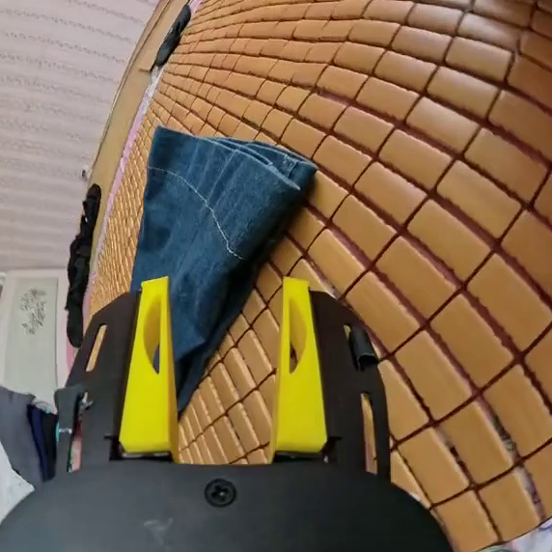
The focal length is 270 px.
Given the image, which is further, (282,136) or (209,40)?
(209,40)

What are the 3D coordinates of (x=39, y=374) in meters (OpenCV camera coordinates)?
(-1.263, 0.550, 1.032)

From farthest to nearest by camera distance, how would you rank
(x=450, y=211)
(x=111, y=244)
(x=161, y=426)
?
(x=111, y=244) > (x=450, y=211) > (x=161, y=426)

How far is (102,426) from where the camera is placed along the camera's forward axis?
0.053 meters

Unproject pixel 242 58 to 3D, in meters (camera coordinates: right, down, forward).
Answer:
(-0.025, -0.237, 0.240)

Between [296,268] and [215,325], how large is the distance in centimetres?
8.6

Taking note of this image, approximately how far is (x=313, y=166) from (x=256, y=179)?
0.037 meters

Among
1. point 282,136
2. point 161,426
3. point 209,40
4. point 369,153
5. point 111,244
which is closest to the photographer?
point 161,426

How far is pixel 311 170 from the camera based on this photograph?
157 millimetres

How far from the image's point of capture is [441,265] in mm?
109

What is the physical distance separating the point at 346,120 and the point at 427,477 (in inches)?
7.55

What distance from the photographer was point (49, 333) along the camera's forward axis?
1228 mm

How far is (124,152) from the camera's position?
0.627 m

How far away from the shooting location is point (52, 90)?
2.957ft

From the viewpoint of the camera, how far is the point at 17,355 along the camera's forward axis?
1.016 metres

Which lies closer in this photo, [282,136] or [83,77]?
[282,136]

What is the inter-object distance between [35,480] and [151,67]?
1.223 metres

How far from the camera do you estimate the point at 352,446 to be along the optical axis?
2.43 inches

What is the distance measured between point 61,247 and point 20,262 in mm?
344

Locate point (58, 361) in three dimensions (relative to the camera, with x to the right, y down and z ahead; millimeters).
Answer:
(-1219, 496, 1160)

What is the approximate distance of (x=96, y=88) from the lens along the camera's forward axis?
1041 millimetres

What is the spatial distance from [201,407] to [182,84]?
464mm
